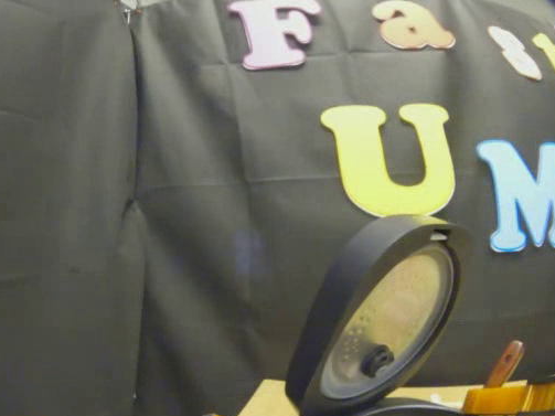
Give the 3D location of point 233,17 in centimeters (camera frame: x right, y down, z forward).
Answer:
(-7.4, -76.6, 109.3)

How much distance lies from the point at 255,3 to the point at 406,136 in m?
0.739

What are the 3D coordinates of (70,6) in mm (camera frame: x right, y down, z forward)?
(-587, -829, 879)

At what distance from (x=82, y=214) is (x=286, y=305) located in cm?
56.3

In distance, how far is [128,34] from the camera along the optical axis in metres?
1.127

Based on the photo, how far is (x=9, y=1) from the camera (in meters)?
0.642

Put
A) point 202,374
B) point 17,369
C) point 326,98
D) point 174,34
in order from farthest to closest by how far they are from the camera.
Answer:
point 174,34
point 326,98
point 202,374
point 17,369

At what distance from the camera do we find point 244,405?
0.829 metres

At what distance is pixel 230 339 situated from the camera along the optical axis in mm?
856

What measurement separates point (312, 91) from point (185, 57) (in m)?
0.449

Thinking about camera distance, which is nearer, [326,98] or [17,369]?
[17,369]

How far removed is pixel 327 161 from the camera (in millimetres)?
902

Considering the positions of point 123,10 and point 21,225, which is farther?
point 123,10

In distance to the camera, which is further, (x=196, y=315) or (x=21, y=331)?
(x=196, y=315)

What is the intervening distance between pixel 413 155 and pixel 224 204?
0.529 m

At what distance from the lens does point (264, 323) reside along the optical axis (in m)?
0.844

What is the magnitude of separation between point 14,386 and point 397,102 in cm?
122.0

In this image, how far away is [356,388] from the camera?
36.4 cm

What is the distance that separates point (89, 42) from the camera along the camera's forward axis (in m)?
0.915

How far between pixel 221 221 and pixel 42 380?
0.622m

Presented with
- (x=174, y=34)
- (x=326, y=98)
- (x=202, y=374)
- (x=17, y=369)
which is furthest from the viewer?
(x=174, y=34)

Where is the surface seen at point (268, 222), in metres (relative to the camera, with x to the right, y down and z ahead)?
(-0.022, 0.040, 0.887)

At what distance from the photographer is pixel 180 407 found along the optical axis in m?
0.833
